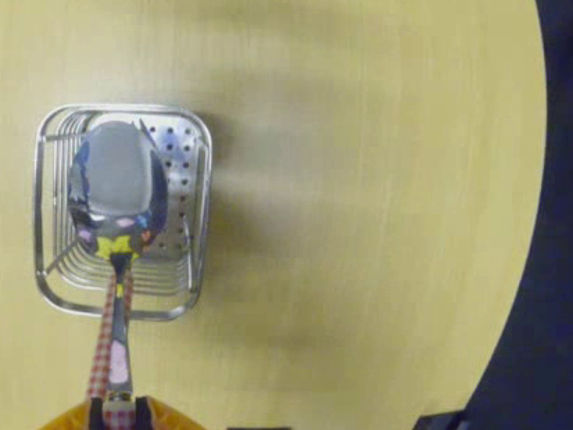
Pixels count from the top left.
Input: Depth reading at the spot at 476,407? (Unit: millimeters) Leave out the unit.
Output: 376
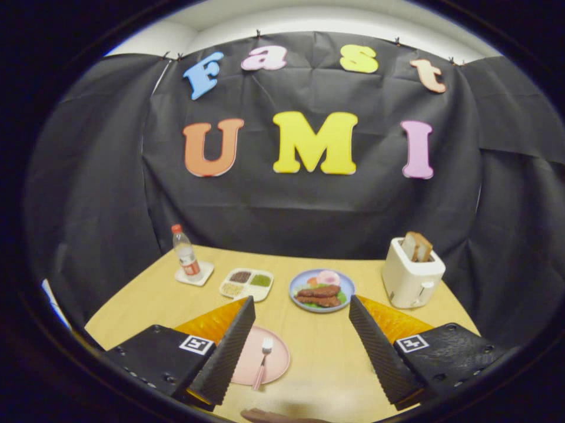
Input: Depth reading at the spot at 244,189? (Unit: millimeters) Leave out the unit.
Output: 826
